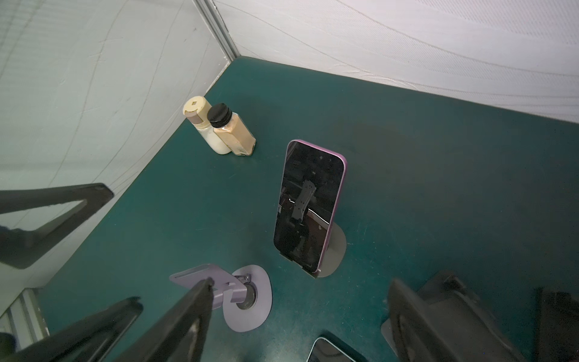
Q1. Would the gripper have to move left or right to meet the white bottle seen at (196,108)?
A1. Left

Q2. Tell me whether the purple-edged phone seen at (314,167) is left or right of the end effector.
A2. Right

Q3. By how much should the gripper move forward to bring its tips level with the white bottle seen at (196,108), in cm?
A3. 32.2 cm

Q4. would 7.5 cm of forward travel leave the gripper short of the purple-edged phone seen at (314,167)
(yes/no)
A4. Yes

